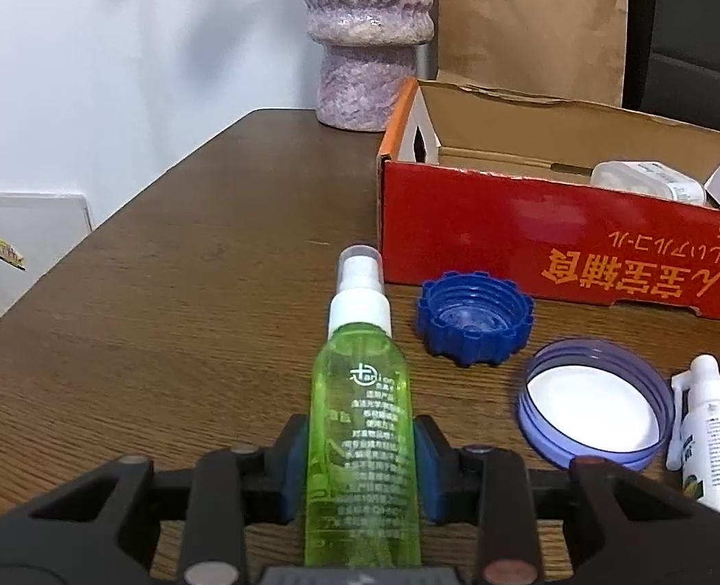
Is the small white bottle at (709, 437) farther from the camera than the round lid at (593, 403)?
No.
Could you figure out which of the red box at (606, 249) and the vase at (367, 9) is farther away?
The vase.
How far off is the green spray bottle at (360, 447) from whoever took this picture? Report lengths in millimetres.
132 millimetres.
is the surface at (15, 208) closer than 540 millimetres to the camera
No.
